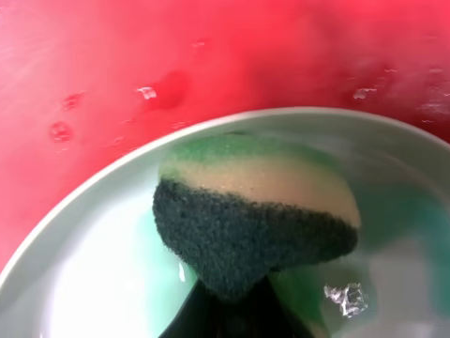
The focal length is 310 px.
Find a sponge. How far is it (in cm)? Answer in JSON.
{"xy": [256, 212], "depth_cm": 7.7}
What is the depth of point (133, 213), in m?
0.095
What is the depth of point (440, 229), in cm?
10.7
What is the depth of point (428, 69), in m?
0.099
